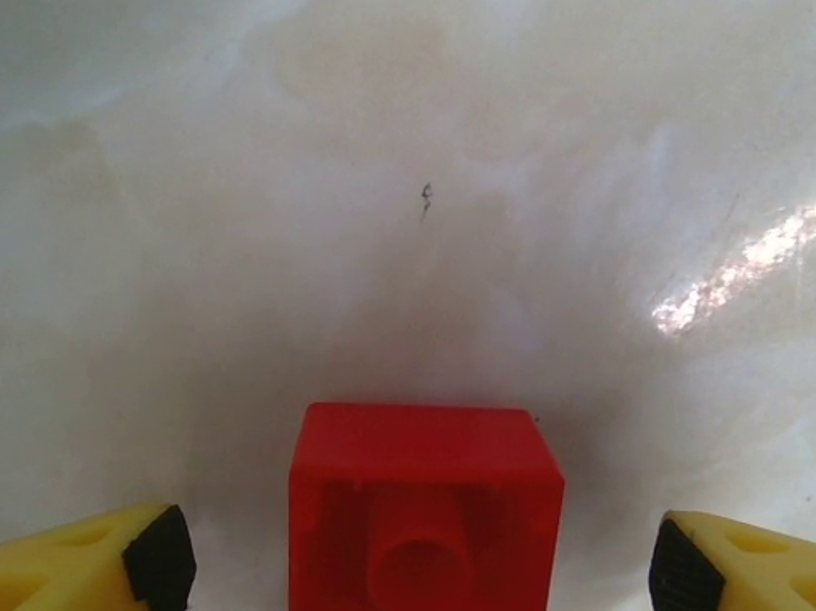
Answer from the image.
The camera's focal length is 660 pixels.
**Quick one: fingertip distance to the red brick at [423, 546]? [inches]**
0.6 inches away.

